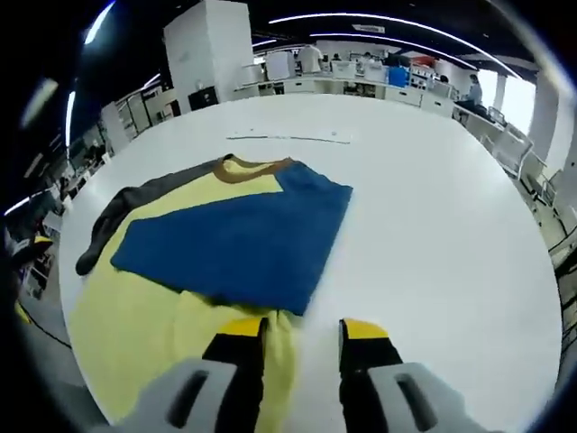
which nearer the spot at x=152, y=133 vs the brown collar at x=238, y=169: The brown collar at x=238, y=169.
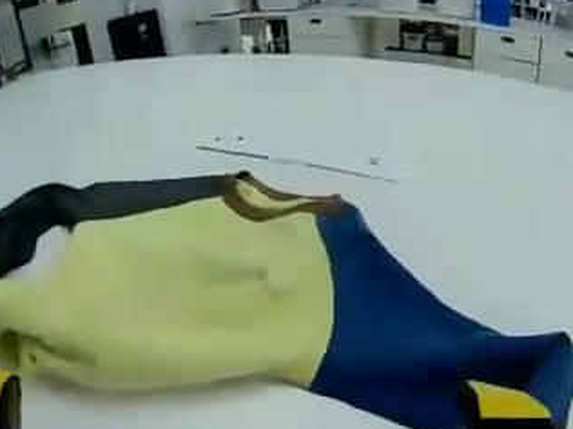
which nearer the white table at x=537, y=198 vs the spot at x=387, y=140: The white table at x=537, y=198.
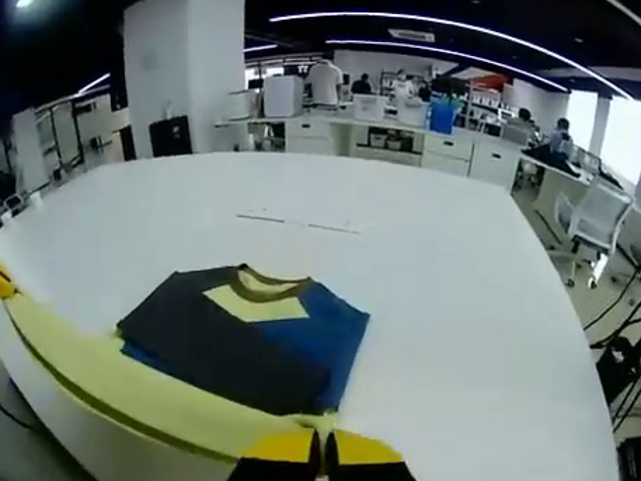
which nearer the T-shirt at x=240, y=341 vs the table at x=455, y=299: The T-shirt.
